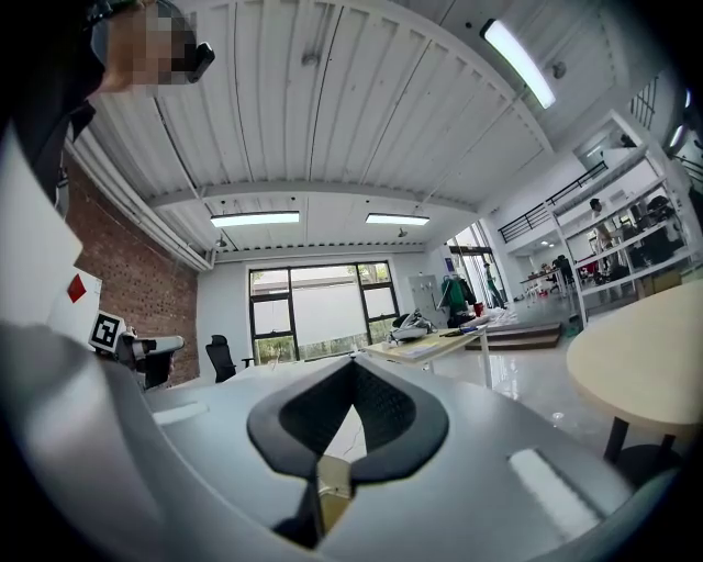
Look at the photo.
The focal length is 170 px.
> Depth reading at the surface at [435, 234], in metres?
4.01 m
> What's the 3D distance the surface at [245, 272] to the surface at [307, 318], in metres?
1.65 m
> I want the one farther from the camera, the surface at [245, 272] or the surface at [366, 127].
the surface at [245, 272]
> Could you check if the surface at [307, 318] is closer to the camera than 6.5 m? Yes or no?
yes
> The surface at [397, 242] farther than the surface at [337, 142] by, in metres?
2.69 m
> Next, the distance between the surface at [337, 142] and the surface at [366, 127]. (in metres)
0.33 m
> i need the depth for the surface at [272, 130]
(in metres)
1.17 m
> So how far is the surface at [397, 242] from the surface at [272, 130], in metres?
3.53 m
